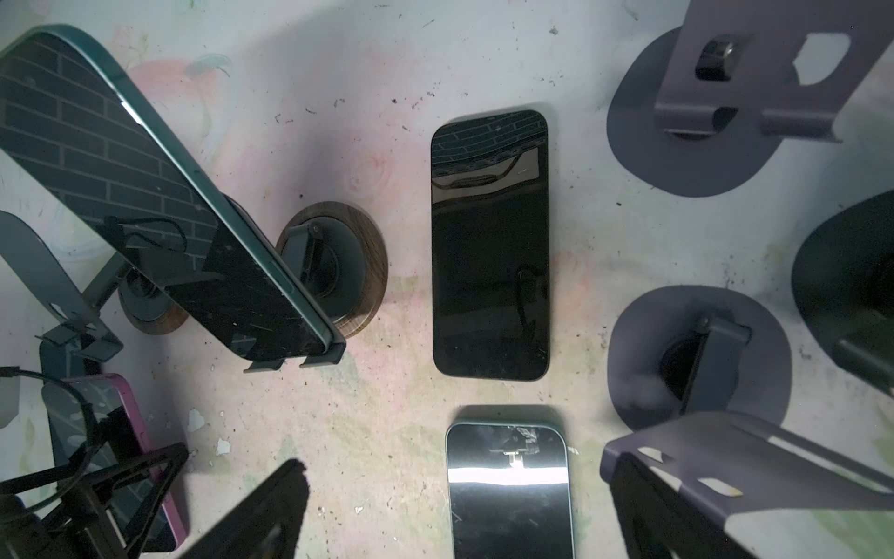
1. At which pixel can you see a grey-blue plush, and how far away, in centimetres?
Not visible.
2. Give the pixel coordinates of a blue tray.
Blue tray not found.
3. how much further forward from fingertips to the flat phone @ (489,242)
~12.2 centimetres.
